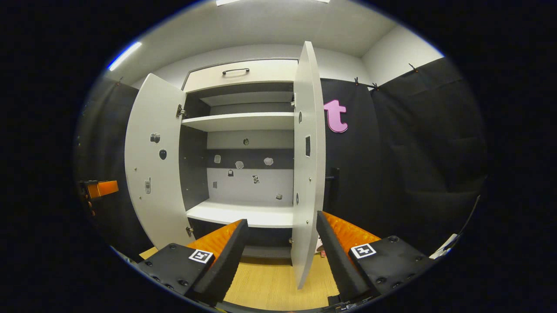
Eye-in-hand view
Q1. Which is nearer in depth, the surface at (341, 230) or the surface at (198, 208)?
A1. surface at (341, 230)

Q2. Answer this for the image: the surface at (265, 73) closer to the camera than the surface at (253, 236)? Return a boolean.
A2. true

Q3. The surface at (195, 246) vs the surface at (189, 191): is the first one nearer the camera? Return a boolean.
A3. true

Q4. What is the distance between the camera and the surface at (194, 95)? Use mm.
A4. 474

